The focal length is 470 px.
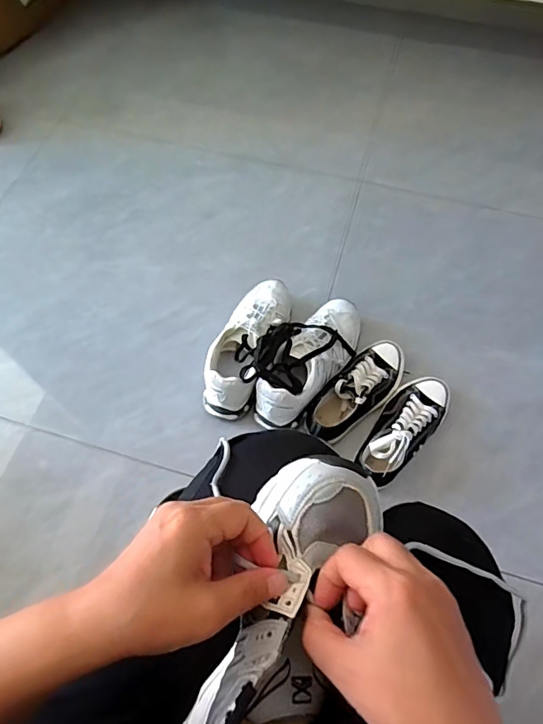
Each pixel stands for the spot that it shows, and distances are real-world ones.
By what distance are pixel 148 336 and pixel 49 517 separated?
1.199 ft

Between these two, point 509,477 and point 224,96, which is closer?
point 509,477

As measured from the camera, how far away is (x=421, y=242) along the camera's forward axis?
1075 mm

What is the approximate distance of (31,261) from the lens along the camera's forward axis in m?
0.994

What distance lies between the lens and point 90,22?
4.959 ft

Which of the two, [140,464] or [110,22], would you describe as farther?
[110,22]

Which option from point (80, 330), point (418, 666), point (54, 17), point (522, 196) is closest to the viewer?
point (418, 666)

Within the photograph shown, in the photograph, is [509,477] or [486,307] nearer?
[509,477]

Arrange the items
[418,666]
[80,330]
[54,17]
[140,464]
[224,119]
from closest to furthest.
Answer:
[418,666] < [140,464] < [80,330] < [224,119] < [54,17]

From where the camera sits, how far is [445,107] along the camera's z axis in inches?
50.44

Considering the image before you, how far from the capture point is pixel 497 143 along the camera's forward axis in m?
1.222

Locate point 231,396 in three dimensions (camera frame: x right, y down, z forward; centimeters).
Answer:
(-6.8, 5.8, 79.3)

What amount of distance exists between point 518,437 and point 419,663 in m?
0.761

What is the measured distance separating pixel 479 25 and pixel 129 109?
103.7 centimetres

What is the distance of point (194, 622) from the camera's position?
245 mm

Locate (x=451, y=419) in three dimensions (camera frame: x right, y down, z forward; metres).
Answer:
(0.326, 0.105, 0.865)

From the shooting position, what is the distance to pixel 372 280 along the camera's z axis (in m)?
1.014

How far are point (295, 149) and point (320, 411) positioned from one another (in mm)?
717

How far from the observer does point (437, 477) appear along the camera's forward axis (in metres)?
0.806

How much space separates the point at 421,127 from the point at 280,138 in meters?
0.367

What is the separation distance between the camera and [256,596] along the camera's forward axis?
271 mm

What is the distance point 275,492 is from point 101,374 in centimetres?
64.3

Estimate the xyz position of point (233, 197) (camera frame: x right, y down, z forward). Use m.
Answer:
(-0.092, -0.388, 1.118)
